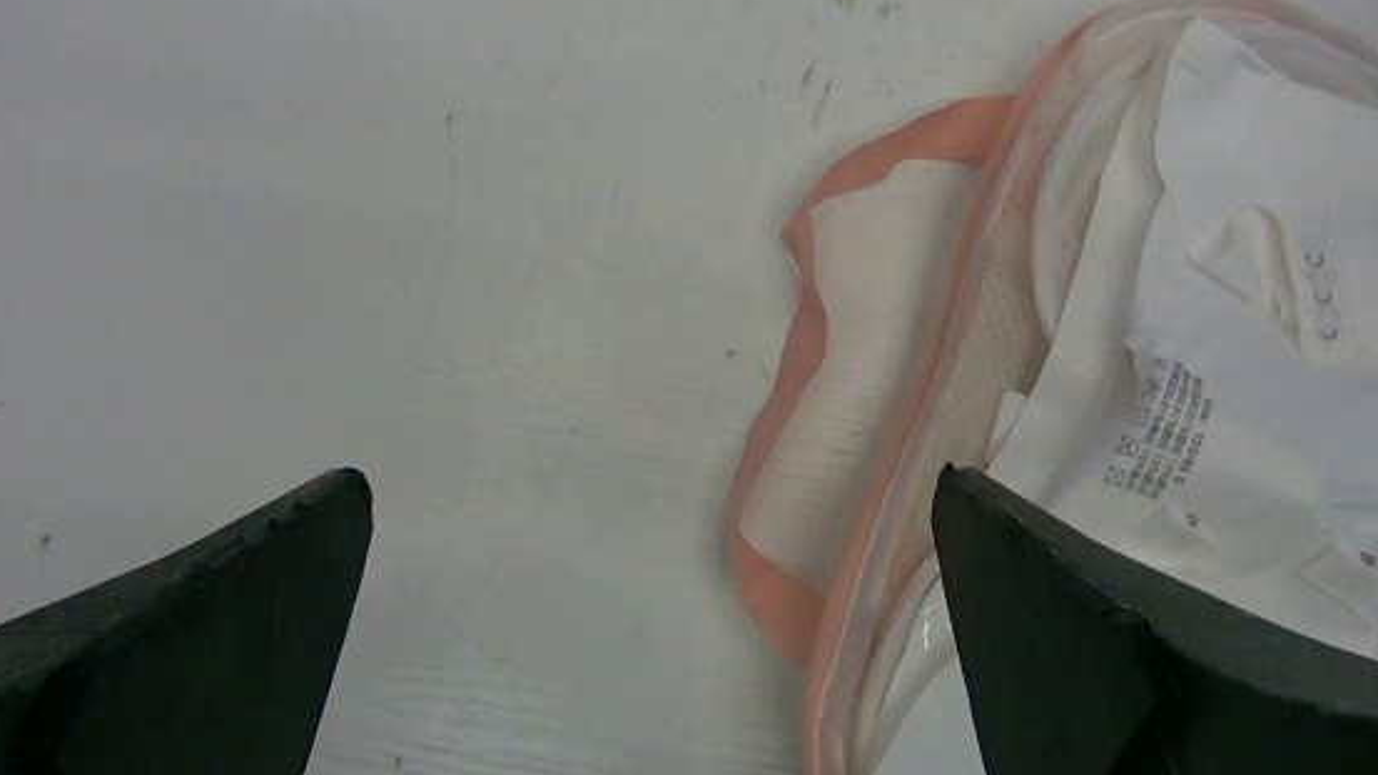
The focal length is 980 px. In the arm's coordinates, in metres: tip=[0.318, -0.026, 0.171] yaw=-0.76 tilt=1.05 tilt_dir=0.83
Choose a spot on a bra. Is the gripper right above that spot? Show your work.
Bra: at (1252, 345)
Spot straight below the gripper: (695, 512)
Offset right in the picture ≈ 0.160 m
Offset up in the picture ≈ 0.047 m
Picture right, in the arm's axes = (cos(yaw), sin(yaw)) = (cos(-0.76), sin(-0.76)) = (0.725, -0.689)
Picture up, in the arm's axes = (-sin(yaw), cos(yaw)) = (0.689, 0.725)
Move = offset right × picture right + offset up × picture up = 0.160 × (0.725, -0.689) + 0.047 × (0.689, 0.725) = (0.148, -0.076) m
Target = tip + move = (0.318, -0.026) + (0.148, -0.076) = (0.466, -0.102) m
Length of the move = √(0.148² + (-0.076)²) = 0.166 m
Lined up (within 0.02 m)? 0.166 ≥ 0.02, so no
